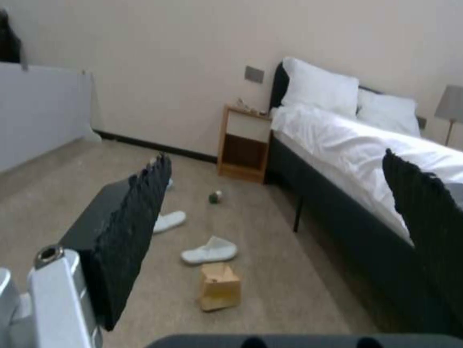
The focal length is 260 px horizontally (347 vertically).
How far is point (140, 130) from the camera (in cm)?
233.1
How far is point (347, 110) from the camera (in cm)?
232.2
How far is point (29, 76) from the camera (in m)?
1.406
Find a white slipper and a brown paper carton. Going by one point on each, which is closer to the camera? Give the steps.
White slipper: at (218, 249), depth ≈ 115.9 cm
Brown paper carton: at (220, 291), depth ≈ 88.6 cm
Depths: 88.6 < 115.9
Closer: brown paper carton
